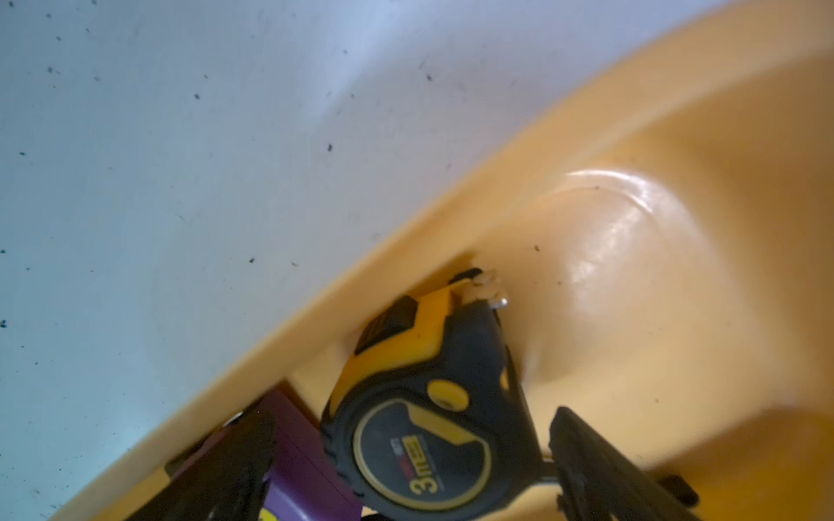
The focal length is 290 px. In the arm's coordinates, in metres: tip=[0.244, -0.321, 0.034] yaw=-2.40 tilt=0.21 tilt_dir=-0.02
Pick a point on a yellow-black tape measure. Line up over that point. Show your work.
Yellow-black tape measure: pixel (420, 450)
Spot straight below the gripper: (412, 422)
Offset right in the picture ≈ 0.004 m
Offset up in the picture ≈ 0.004 m
Picture right, in the arm's axes = (cos(yaw), sin(yaw)) = (cos(-2.40), sin(-2.40)) = (-0.737, -0.675)
Picture up, in the arm's axes = (-sin(yaw), cos(yaw)) = (0.675, -0.737)
Move = offset right × picture right + offset up × picture up = 0.004 × (-0.737, -0.675) + 0.004 × (0.675, -0.737) = (0.000, -0.006) m
Goal = tip + move = (0.244, -0.321) + (0.000, -0.006) = (0.244, -0.327) m
Distance to move = √(0.000² + (-0.006)²) = 0.006 m
Lined up before moving (within 0.02 m)? 0.006 < 0.02, so yes
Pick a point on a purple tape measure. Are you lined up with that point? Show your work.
Purple tape measure: pixel (307, 450)
Spot straight below the gripper: (412, 422)
Offset right in the picture ≈ -0.044 m
Offset up in the picture ≈ -0.029 m
Picture right, in the arm's axes = (cos(yaw), sin(yaw)) = (cos(-2.40), sin(-2.40)) = (-0.737, -0.675)
Picture up, in the arm's axes = (-sin(yaw), cos(yaw)) = (0.675, -0.737)
Move = offset right × picture right + offset up × picture up = -0.044 × (-0.737, -0.675) + (-0.029) × (0.675, -0.737) = (0.013, 0.051) m
Goal = tip + move = (0.244, -0.321) + (0.013, 0.051) = (0.257, -0.270) m
Distance to move = √(0.013² + 0.051²) = 0.053 m
Lined up (within 0.02 m)? 0.053 ≥ 0.02, so no
